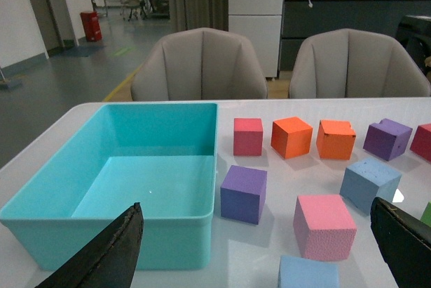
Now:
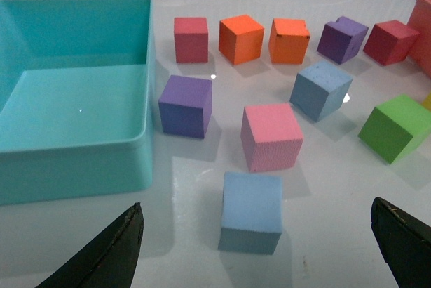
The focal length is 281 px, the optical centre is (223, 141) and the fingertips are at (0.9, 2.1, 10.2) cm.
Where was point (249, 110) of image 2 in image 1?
[302, 199]
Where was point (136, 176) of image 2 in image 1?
[197, 254]
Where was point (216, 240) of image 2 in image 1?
out of view
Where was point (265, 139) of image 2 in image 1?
[319, 227]
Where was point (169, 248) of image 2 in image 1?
out of view
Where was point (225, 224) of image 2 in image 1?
out of view
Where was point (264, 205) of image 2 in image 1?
out of view
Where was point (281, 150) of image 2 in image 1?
[334, 239]
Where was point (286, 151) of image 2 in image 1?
[339, 241]
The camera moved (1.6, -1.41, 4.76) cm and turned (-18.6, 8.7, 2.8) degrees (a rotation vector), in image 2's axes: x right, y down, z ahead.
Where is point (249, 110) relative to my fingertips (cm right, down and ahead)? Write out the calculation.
Match in image 1: (302, 199)
Lens distortion: small
With the camera's turn undone = (302, 199) rotated by (18.6, -8.7, -2.8) degrees = (257, 104)
Parallax in x = 257 - 249 = 8 px, too small to triangulate
Estimated depth ≈ 34.5 cm
Right of the camera = (x - centre x) * depth / focal length = (249 - 223) * 34.5 / 281 = 3.2 cm
Down from the camera = (y - centre y) * depth / focal length = (110 - 141) * 34.5 / 281 = -3.8 cm
Offset = (right, down, depth) - fingertips = (3.2, -3.8, 34.5) - (0.9, 2.1, 10.2) = (2.3, -5.9, 24.3) cm
If I closed now, would that point be between the fingertips? no
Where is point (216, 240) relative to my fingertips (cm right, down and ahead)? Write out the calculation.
Match in image 1: out of view, so can't triangulate
Estimated depth ≈ 30.0 cm
Right of the camera = (x - centre x) * depth / focal length = (216 - 223) * 30.0 / 281 = -0.7 cm
Down from the camera = (y - centre y) * depth / focal length = (240 - 141) * 30.0 / 281 = 10.6 cm
Offset = (right, down, depth) - fingertips = (-0.7, 10.6, 30.0) - (0.9, 2.1, 10.2) = (-1.6, 8.5, 19.8) cm
If I closed now, would that point be between the fingertips? no
